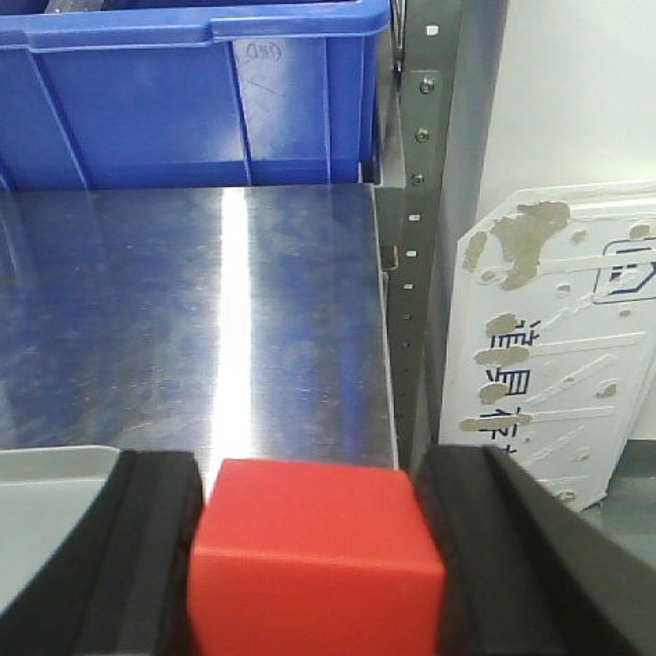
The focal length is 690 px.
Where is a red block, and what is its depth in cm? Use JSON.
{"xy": [316, 569], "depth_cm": 8.7}
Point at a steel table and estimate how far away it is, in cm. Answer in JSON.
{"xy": [140, 318], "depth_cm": 45.6}
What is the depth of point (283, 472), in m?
0.11
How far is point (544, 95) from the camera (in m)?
0.75
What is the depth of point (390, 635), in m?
0.09
